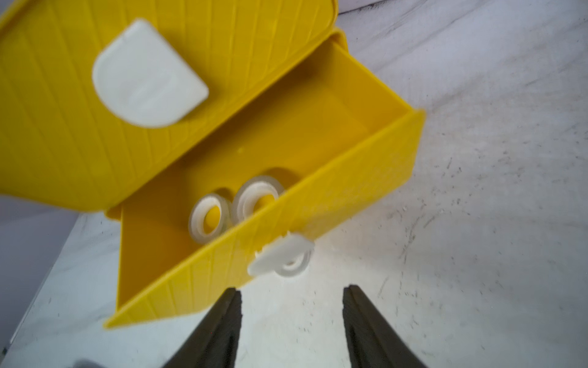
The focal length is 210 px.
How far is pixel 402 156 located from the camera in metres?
0.105

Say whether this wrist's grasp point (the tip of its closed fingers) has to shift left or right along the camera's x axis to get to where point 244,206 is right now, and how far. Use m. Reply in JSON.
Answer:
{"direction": "left", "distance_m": 0.036}

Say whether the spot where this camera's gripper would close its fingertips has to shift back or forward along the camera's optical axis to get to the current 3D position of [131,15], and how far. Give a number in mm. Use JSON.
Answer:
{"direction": "back", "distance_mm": 19}

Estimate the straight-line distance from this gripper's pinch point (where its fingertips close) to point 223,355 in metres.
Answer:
0.033

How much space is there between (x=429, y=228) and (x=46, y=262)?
0.686m

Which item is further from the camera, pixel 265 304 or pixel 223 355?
pixel 265 304

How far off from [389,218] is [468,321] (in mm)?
90

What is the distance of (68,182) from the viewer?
0.110m

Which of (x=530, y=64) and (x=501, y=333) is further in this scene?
(x=530, y=64)

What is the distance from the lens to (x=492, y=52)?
0.749ft

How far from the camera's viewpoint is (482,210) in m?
0.180

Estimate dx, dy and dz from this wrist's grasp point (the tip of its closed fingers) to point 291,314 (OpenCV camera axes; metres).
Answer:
(0.000, 0.076, 0.114)

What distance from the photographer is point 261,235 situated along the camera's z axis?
10.6 centimetres

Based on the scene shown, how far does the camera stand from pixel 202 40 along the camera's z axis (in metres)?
0.091

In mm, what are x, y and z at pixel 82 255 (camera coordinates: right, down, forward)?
(-398, 135, 394)

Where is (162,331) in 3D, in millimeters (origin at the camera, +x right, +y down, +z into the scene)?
(-162, 179, 260)

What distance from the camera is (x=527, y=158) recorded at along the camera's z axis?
18.1 centimetres

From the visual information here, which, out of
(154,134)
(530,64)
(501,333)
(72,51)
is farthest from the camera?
(530,64)

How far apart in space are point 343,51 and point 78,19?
117 mm

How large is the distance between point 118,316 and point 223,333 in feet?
0.222

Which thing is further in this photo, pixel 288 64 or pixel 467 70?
pixel 467 70

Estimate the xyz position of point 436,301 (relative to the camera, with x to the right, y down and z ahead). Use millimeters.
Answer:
(120, 93, 169)

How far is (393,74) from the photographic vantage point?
10.57 inches

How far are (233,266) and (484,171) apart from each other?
23.0 cm

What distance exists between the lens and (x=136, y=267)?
134 mm

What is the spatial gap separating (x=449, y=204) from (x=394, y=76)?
0.540 ft

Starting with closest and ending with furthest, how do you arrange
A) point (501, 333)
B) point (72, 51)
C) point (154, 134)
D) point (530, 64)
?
point (72, 51) → point (154, 134) → point (501, 333) → point (530, 64)
